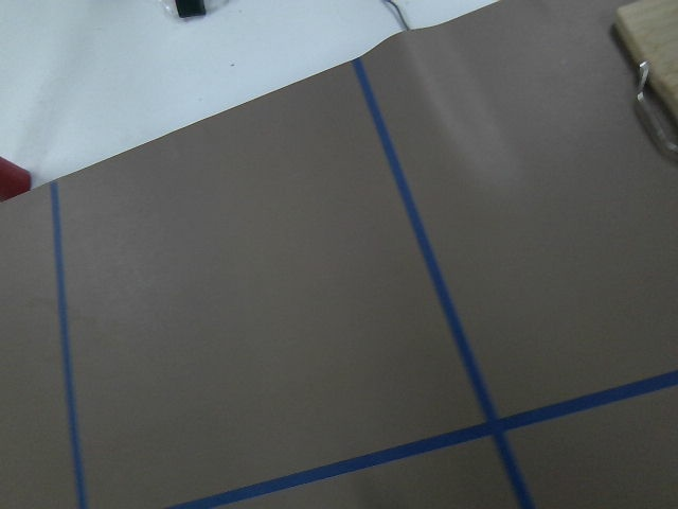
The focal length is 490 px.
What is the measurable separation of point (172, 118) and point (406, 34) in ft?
1.173

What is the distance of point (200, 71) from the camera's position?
0.728 m

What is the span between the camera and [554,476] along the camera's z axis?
0.381 metres

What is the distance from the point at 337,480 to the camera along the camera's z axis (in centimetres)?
41.6

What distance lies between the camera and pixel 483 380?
16.28 inches

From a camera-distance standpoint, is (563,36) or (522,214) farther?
(563,36)

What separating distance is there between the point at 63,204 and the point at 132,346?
0.680 feet

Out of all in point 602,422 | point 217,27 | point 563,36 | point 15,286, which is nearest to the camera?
point 602,422

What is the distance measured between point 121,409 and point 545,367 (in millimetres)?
393

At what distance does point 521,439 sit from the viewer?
0.394 m

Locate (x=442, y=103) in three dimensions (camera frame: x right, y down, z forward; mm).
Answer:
(105, -157, 502)

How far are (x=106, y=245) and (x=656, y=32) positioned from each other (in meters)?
0.593

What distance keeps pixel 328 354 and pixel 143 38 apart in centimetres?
62.5

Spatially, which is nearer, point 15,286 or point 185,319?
point 185,319

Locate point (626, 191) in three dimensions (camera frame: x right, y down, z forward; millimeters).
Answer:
(252, -58, 432)

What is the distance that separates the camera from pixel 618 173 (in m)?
0.438

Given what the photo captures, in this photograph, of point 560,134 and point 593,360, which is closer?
point 593,360

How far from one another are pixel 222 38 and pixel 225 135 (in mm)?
271

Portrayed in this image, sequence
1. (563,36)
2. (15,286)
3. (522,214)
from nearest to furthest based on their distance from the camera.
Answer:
1. (522,214)
2. (563,36)
3. (15,286)

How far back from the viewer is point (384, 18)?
67.6 centimetres

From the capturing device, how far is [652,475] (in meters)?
0.366

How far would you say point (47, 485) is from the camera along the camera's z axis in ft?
1.556

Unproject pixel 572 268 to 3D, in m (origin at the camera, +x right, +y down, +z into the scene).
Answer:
(0.200, 0.010, 0.424)
